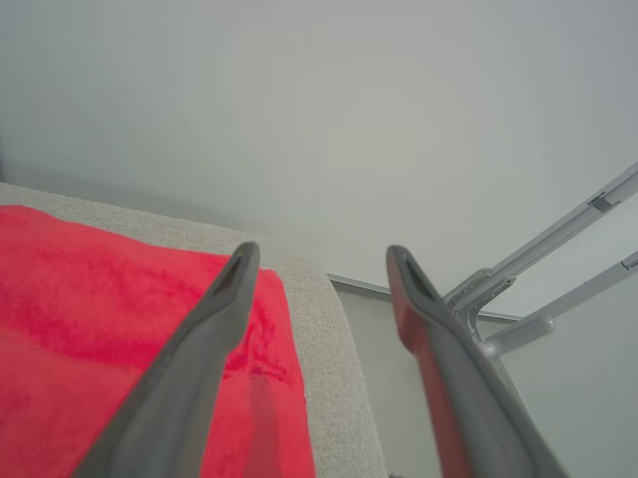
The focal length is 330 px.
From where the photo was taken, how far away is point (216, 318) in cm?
7.8

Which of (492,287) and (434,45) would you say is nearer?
(434,45)

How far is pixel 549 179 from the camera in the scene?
25.56 inches

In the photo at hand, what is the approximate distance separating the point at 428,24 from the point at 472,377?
475mm

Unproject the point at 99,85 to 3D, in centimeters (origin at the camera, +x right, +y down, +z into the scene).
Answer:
(-28.1, -19.6, 41.0)

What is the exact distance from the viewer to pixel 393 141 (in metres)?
0.54

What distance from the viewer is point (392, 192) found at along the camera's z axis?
24.54 inches

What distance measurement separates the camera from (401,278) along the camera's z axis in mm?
90

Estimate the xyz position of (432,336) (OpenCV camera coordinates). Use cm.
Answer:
(2.6, 2.2, 7.4)

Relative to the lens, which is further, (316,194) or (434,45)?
(316,194)

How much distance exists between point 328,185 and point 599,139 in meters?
0.52

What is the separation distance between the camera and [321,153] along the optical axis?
1.759ft

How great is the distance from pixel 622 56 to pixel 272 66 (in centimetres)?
52.7

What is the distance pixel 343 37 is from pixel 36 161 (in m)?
0.48

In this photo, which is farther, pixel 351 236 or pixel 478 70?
pixel 351 236

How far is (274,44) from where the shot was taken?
0.40 meters

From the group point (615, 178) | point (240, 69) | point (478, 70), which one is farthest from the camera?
point (615, 178)

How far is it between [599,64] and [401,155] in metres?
0.33

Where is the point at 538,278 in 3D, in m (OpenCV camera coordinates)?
(0.564, 0.101, 0.810)

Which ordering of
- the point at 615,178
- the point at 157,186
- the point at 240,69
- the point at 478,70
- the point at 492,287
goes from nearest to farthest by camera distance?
1. the point at 240,69
2. the point at 478,70
3. the point at 157,186
4. the point at 615,178
5. the point at 492,287

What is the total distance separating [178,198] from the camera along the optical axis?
0.57 metres

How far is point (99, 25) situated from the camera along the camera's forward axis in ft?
1.18

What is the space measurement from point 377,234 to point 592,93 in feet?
1.45
